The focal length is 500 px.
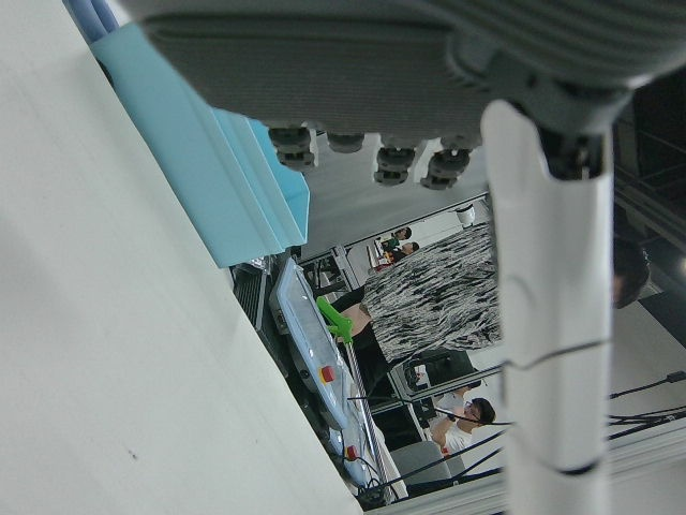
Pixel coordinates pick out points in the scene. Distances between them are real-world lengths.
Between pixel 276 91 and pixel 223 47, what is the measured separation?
1.2 centimetres

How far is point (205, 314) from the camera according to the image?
56.4cm

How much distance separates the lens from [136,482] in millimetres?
361

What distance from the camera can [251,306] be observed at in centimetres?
81.4

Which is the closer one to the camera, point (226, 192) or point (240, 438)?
point (240, 438)

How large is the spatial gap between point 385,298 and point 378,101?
5.093 ft

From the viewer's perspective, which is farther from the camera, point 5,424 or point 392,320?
point 392,320

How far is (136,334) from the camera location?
42.7 centimetres

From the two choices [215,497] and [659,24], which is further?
[215,497]

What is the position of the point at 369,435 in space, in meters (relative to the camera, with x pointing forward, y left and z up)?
(1.284, -0.064, -0.465)

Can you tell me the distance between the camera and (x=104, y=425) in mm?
350

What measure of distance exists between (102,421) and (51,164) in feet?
0.672

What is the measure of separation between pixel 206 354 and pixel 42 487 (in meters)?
0.252

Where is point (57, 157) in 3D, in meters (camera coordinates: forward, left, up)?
(0.405, 0.235, 0.080)

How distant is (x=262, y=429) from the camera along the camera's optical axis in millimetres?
604

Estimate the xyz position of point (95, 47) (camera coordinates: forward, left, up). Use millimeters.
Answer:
(527, 265, 221)

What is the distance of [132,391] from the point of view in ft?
1.290

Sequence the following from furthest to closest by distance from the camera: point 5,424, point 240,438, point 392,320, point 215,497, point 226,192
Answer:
point 392,320
point 226,192
point 240,438
point 215,497
point 5,424

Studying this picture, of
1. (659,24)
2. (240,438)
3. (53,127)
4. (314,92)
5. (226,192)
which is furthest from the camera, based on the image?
(226,192)

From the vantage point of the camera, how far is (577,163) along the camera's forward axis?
82mm

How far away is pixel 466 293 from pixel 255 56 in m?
1.598

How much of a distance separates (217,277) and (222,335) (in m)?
0.082

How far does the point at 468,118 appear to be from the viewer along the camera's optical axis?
9.4 cm
